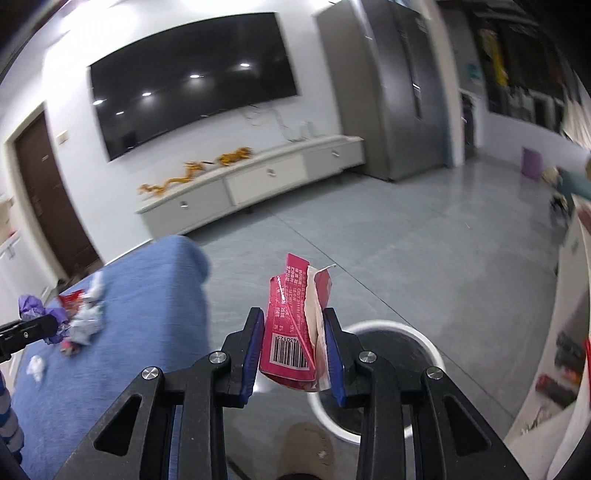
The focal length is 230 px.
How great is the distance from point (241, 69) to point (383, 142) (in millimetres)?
1229

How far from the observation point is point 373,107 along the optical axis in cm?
139.1

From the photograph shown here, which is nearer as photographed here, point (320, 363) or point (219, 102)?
point (320, 363)

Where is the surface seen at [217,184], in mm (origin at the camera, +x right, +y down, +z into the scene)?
(-493, -480, 1386)

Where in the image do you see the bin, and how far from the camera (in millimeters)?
(405, 347), 405 millimeters

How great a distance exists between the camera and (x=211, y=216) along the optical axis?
146.6 cm

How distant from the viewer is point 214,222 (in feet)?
5.60

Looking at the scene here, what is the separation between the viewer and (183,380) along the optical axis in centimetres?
6.7

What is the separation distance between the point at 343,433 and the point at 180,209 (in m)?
1.47

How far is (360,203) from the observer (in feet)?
4.82

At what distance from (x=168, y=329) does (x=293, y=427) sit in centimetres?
43.4

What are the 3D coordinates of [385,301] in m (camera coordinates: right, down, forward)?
(0.345, 0.165, 0.776)

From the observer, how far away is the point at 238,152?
4.881 feet

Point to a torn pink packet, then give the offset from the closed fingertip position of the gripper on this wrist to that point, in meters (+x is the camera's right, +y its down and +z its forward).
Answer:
[292,325], offset (-0.001, -0.004, -0.024)

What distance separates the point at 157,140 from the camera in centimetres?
127.6

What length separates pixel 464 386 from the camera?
0.43m

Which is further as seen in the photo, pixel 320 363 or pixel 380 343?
pixel 380 343

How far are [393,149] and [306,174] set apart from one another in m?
0.72

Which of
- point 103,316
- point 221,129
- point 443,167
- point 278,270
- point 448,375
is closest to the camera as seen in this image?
point 103,316
